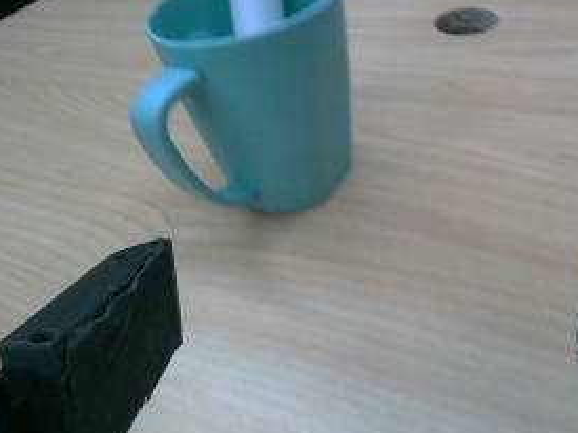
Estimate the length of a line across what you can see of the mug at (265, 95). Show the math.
Physical span ≈ 9.6 cm
Edge pixels: (137, 95), (349, 95)
Apparent span = 349 - 137 = 212 px
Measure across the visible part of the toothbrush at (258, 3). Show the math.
Physical span ≈ 2.3 cm
Edge pixels: (232, 7), (280, 0)
Apparent span = √((280 - 232)² + (7 - 0)²) = 49 px
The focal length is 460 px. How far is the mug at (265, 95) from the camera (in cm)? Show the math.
Depth = focal length · physical span / apparent span = 460 · 9.6 / 212 = 20.8 cm
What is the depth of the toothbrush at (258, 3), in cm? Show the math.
Depth = focal length · physical span / apparent span = 460 · 2.3 / 49 = 21.6 cm
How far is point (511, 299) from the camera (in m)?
0.190
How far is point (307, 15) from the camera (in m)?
0.176
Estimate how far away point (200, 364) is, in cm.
19.2
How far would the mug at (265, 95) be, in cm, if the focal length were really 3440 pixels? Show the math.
Depth = focal length · physical span / apparent span = 3440 · 9.6 / 212 = 155.8 cm
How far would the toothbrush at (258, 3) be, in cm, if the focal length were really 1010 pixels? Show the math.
Depth = focal length · physical span / apparent span = 1010 · 2.3 / 49 = 47.4 cm
